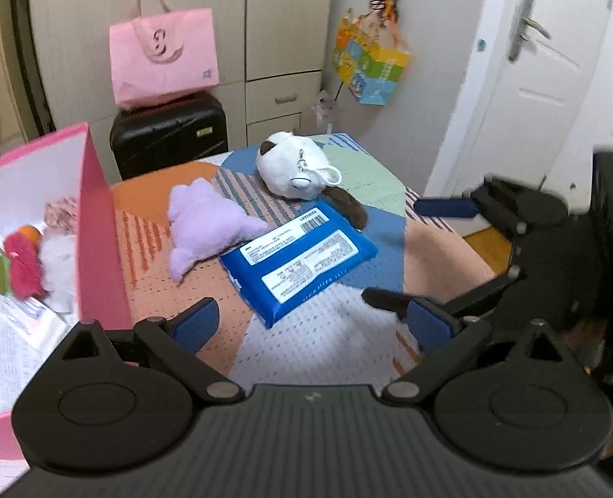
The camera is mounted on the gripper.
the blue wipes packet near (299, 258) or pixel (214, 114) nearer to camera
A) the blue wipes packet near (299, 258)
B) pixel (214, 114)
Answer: A) the blue wipes packet near (299, 258)
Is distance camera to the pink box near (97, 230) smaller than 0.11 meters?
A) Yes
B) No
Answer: B) No
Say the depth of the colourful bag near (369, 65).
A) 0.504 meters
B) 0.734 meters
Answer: B) 0.734 meters
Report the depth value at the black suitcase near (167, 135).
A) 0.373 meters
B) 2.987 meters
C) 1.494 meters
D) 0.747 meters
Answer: D) 0.747 meters
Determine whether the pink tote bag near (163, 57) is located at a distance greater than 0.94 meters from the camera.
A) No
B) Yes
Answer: A) No
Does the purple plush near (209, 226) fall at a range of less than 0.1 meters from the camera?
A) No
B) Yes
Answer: A) No
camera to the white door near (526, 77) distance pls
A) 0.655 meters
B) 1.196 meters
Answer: A) 0.655 meters
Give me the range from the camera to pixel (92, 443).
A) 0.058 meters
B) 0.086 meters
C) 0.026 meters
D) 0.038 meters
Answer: D) 0.038 meters
